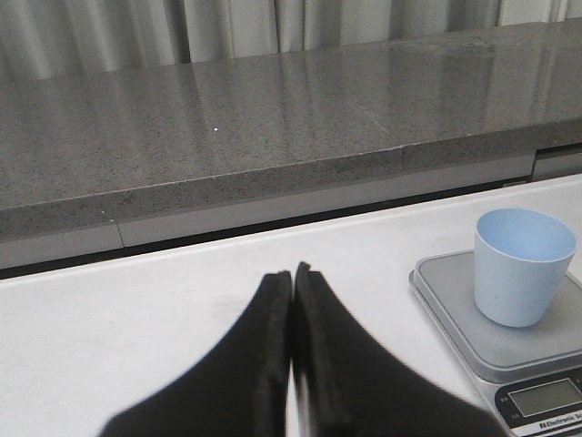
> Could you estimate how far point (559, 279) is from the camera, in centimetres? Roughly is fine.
35 cm
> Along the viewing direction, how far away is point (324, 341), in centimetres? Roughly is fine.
8 cm
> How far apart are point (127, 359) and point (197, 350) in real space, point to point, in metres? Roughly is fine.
0.07 m
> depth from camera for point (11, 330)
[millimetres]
472 mm
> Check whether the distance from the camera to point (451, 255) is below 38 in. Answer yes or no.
yes
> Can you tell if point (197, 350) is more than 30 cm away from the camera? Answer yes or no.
yes
